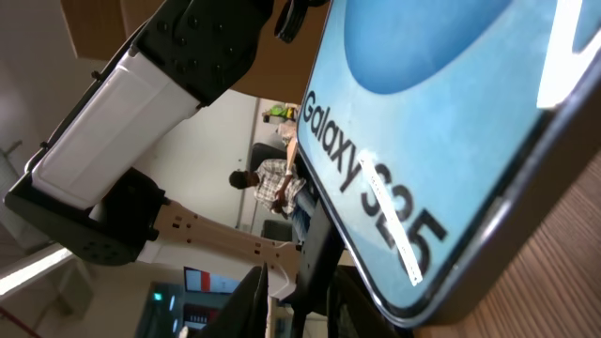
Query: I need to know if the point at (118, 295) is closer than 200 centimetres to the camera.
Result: no
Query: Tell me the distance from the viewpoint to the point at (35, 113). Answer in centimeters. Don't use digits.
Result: two hundred forty-one centimetres
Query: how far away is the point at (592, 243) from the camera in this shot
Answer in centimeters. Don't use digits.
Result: twenty-one centimetres
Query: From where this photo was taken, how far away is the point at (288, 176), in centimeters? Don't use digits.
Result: two hundred fifty-three centimetres
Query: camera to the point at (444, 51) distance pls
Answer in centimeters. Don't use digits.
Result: four centimetres
